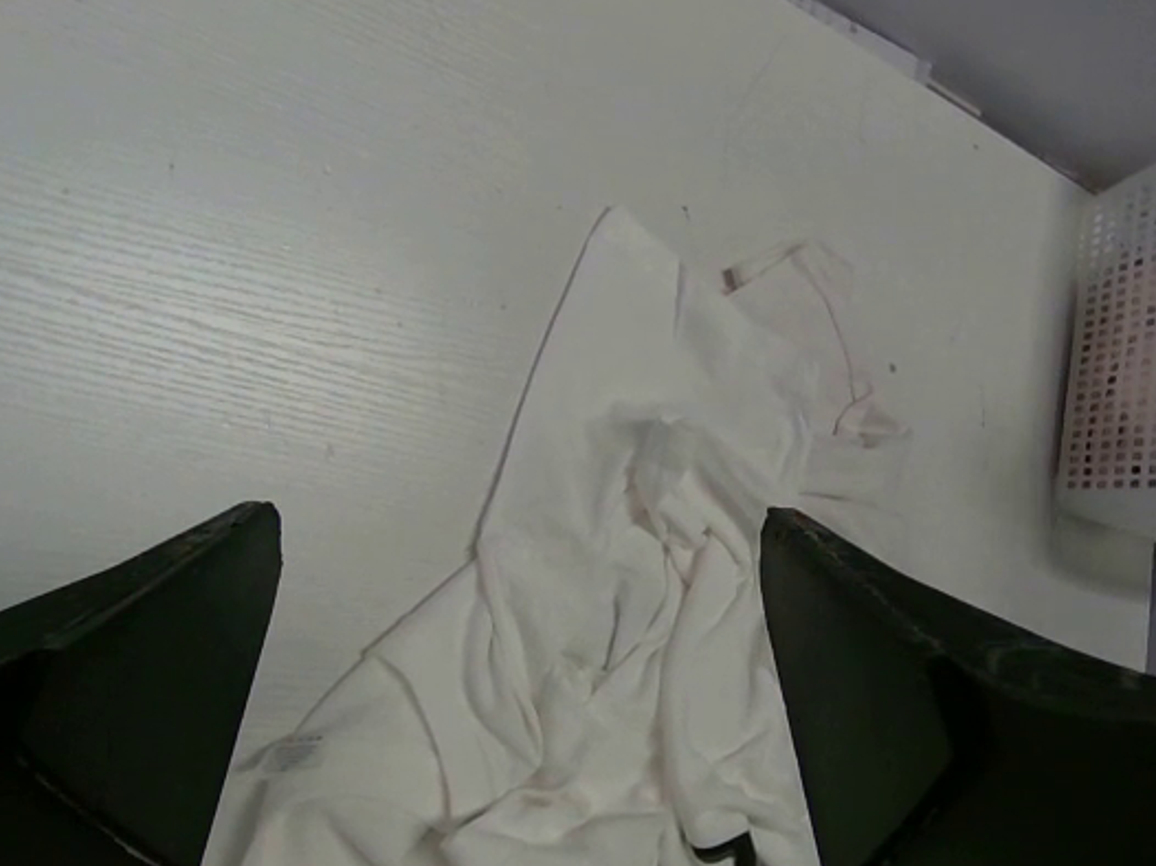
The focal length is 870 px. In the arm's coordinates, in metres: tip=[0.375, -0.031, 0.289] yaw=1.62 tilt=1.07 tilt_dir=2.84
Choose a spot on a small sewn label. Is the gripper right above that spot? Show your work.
Small sewn label: pixel (302, 750)
Going straight down, the gripper lands at: (211, 507)
Error right in the image ~ 0.042 m
Error up in the image ~ -0.111 m
Image right, in the arm's axes = (cos(yaw), sin(yaw)) = (cos(1.62), sin(1.62)) = (-0.049, 0.999)
Image up, in the arm's axes = (-sin(yaw), cos(yaw)) = (-0.999, -0.049)
Move = error right * image right + error up * image up = 0.042 * (-0.049, 0.999) + (-0.111) * (-0.999, -0.049) = (0.109, 0.047) m
Target = tip + move = (0.375, -0.031) + (0.109, 0.047) = (0.484, 0.016) m
Distance to move = sqrt(0.109**2 + 0.047**2) = 0.119 m
Lined up (within 0.02 m)? 0.119 >= 0.02, so no
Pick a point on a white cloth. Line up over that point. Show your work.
White cloth: pixel (570, 722)
Going straight down, the gripper lands at: (211, 507)
Error right in the image ~ 0.170 m
Error up in the image ~ -0.108 m
Image right, in the arm's axes = (cos(yaw), sin(yaw)) = (cos(1.62), sin(1.62)) = (-0.049, 0.999)
Image up, in the arm's axes = (-sin(yaw), cos(yaw)) = (-0.999, -0.049)
Move = error right * image right + error up * image up = 0.170 * (-0.049, 0.999) + (-0.108) * (-0.999, -0.049) = (0.100, 0.175) m
Target = tip + move = (0.375, -0.031) + (0.100, 0.175) = (0.475, 0.144) m
Distance to move = sqrt(0.100**2 + 0.175**2) = 0.202 m
Lined up before moving (within 0.02 m)? 0.202 >= 0.02, so no
